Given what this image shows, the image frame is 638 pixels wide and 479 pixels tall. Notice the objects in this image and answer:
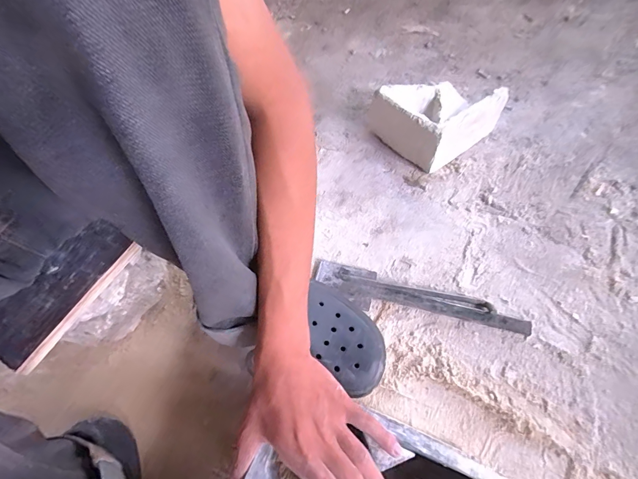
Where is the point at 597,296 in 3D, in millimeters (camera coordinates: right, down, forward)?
(433, 89, 528)

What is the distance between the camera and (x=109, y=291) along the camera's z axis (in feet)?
1.512

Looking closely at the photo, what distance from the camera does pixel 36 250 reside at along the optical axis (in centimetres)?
36.5

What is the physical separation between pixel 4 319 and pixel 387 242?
1.741 ft

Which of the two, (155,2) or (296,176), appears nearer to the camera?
(155,2)

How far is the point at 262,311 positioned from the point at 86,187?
0.185 metres

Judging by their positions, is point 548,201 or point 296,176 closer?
point 296,176

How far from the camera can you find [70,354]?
0.516 m

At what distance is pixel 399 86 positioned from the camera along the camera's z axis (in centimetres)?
66.4

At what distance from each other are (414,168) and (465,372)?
1.256 ft

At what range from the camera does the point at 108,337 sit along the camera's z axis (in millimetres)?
496

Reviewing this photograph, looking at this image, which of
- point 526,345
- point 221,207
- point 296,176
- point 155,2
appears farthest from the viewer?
point 526,345

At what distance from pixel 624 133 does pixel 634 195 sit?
165mm

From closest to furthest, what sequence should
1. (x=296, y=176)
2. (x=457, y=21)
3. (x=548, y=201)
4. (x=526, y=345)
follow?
1. (x=296, y=176)
2. (x=526, y=345)
3. (x=548, y=201)
4. (x=457, y=21)

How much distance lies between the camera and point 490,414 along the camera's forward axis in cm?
45.3

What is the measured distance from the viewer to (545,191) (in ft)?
2.140

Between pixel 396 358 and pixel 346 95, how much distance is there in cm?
60.8

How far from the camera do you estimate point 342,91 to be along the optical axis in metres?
0.827

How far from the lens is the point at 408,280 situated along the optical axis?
0.552 metres

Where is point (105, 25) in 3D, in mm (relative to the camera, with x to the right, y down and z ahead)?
(-77, -77, 122)

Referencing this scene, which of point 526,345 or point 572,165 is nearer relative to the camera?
point 526,345

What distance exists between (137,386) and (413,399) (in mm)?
391

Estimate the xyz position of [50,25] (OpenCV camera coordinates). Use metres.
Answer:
(-0.092, -0.074, 0.117)
